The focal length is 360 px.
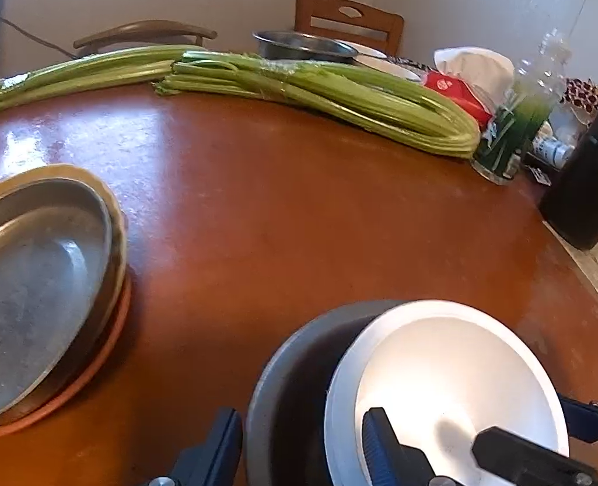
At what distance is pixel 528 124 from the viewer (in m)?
0.35

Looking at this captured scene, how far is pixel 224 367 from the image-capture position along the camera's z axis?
0.17 metres

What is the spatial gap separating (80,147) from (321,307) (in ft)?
0.92

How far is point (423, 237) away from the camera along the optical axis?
284mm

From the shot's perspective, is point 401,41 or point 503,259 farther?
point 401,41

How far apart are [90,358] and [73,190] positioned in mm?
94

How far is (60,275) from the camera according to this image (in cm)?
14.8

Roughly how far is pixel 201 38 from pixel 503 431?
1.29m

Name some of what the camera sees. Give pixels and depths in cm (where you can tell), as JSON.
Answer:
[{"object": "metal basin", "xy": [303, 47]}, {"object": "red tissue box", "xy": [455, 90], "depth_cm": 44.5}, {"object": "grey metal bowl", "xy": [286, 443], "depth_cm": 10.5}, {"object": "green-labelled bottle", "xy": [519, 122], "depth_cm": 35.7}, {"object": "white bowl", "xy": [455, 373], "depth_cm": 14.2}, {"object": "round brown table", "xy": [251, 221], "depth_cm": 25.2}]

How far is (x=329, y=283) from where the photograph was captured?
0.22 meters

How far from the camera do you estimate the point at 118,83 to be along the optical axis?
0.42 meters

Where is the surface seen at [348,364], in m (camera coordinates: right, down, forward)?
(0.016, 0.040, 0.113)

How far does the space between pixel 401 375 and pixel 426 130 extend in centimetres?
34.0

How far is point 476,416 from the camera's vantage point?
137 mm

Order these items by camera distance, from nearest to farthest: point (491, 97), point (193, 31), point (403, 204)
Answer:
point (403, 204) < point (491, 97) < point (193, 31)

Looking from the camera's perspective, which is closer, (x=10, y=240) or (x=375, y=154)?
(x=10, y=240)

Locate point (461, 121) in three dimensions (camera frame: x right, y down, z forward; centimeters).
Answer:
(19.1, -15.7, 38.8)

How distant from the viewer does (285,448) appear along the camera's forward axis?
10.4 cm
